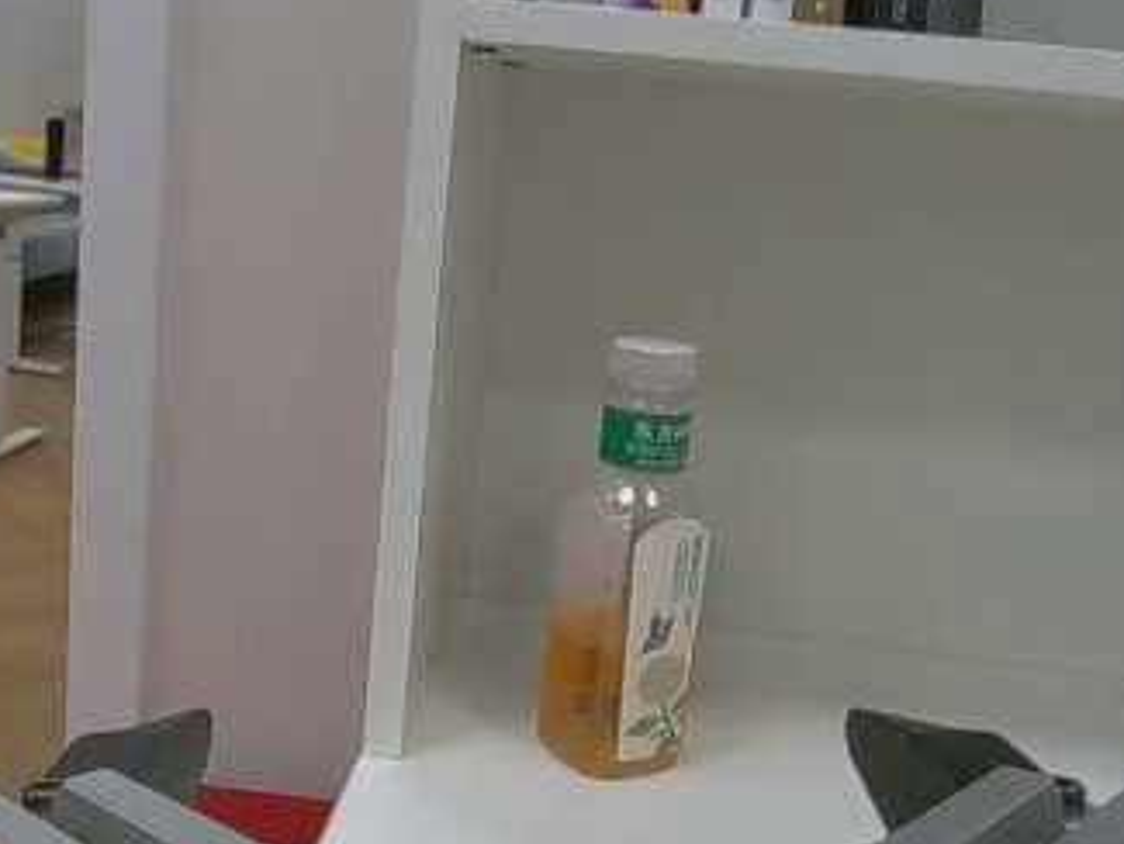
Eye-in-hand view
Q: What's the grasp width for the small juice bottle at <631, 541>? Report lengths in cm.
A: around 7.0 cm
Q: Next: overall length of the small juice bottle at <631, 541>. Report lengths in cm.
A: around 20.4 cm
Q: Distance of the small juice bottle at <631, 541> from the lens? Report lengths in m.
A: around 0.613 m
